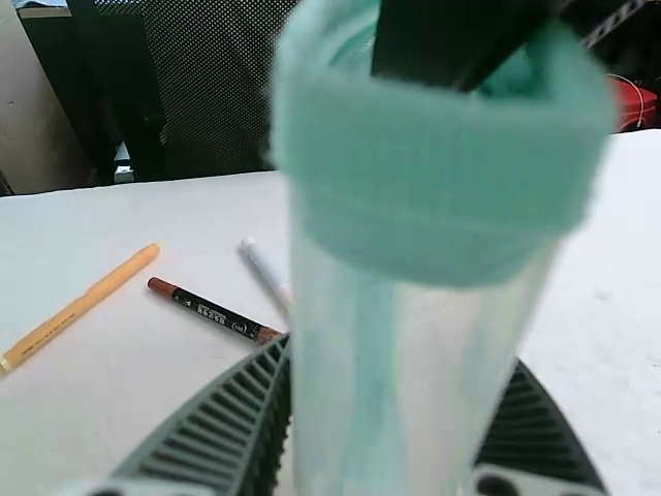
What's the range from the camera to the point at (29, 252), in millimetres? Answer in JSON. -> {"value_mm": 371}
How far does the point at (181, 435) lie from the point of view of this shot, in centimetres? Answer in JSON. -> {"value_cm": 8.9}
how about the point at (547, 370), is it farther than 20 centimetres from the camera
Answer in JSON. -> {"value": true}
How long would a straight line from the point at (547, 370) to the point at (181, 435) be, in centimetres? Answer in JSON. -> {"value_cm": 23.3}
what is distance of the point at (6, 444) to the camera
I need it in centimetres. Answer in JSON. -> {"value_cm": 24.2}
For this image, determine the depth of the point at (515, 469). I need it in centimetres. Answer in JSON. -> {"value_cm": 8.1}
